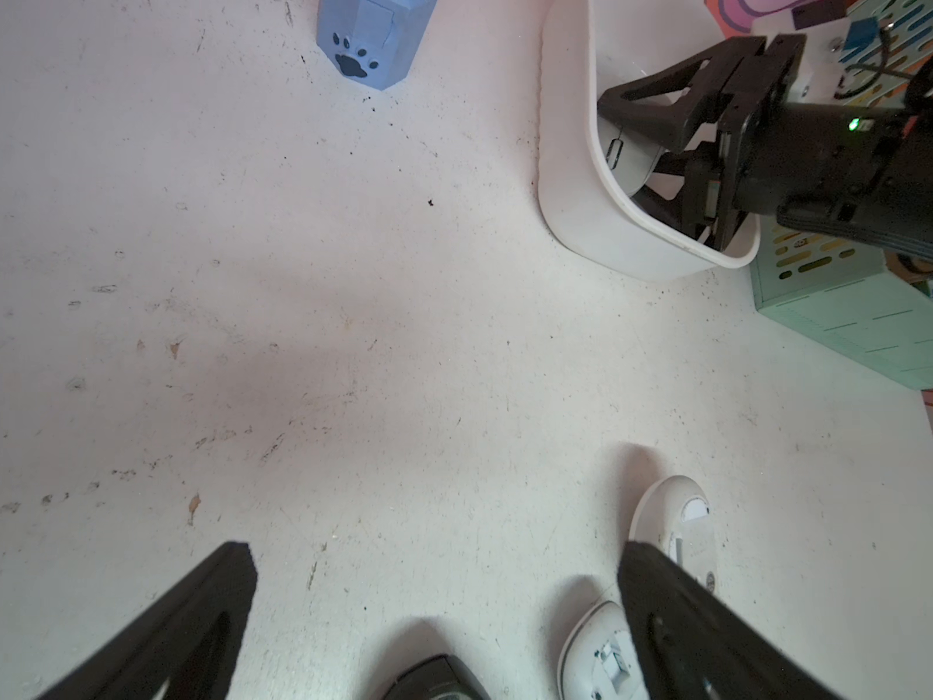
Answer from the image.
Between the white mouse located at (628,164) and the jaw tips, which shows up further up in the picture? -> In the picture, the white mouse located at (628,164) appears further up.
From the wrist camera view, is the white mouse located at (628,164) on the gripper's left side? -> No
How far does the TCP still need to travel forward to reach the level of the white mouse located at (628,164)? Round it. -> Close to 25 cm.
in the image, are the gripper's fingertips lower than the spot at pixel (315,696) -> No.
